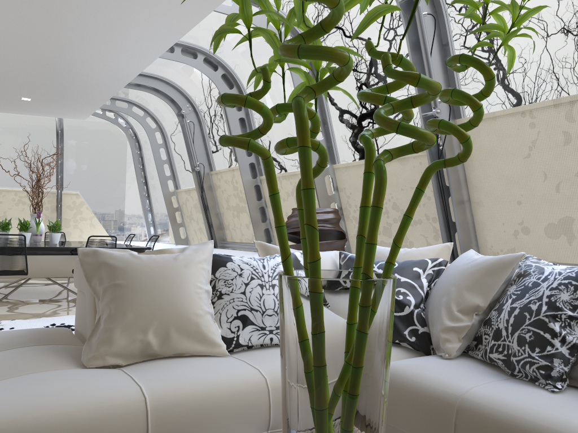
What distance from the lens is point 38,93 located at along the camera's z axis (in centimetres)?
715

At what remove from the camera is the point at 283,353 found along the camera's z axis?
82cm

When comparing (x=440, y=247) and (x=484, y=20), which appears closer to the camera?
(x=484, y=20)

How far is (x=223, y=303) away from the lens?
226 centimetres

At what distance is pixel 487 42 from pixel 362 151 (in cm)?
410

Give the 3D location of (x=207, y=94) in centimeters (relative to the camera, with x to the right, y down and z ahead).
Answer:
(-117, -175, 717)

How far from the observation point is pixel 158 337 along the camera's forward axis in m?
2.01

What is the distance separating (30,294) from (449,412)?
7.12 m

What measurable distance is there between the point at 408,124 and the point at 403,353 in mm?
1801

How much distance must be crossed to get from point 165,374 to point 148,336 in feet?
0.73

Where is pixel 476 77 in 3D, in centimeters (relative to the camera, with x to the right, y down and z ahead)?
(140, -104, 374)

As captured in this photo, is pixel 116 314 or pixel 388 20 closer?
pixel 116 314

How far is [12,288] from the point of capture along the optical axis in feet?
26.4

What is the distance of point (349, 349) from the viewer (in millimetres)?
763

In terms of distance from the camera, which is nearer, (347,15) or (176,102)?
(347,15)

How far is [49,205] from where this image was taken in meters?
10.1

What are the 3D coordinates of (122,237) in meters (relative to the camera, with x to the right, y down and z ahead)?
(-3.57, 0.45, 10.76)

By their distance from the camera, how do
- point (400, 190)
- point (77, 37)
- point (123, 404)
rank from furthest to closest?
point (77, 37), point (400, 190), point (123, 404)

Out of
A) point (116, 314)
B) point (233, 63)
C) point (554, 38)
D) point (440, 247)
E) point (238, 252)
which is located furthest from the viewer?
point (238, 252)

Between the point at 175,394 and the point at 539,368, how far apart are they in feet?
4.19

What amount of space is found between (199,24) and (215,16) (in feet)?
0.98

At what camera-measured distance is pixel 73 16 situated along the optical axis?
4.50 meters

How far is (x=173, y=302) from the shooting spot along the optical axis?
81.0 inches
